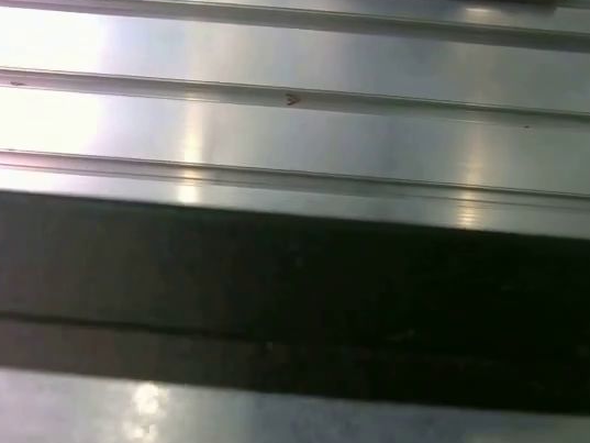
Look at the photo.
Guess how far the ribbed metal table @ x=308, y=56 is from the lens. A rough figure will do. 8 inches or so.
the depth at the point at x=238, y=66? A rough figure will do. It's 8 inches away.
What is the true 3D distance from the point at x=416, y=156 to the ribbed metal table @ x=308, y=56? A rough figure will do. It's about 3 inches.
Tell me how far it is between the point at x=344, y=174 and the point at x=238, y=66. A rough figure will do. It comes to 3 inches.
Measure the straight-line distance from the point at x=6, y=136 to the point at x=529, y=80. A rough figure will do. Estimated: 10 inches.
